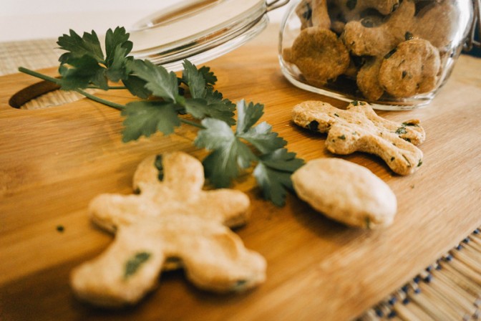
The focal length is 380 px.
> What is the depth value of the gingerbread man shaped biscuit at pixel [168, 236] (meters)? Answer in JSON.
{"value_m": 0.116}
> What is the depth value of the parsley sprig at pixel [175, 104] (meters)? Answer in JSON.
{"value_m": 0.165}
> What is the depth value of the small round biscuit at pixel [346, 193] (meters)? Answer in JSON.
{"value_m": 0.127}
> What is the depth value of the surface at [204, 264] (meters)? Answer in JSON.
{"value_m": 0.108}
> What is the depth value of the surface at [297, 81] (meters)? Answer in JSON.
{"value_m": 0.237}
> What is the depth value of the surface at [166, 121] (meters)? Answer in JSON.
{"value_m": 0.150}
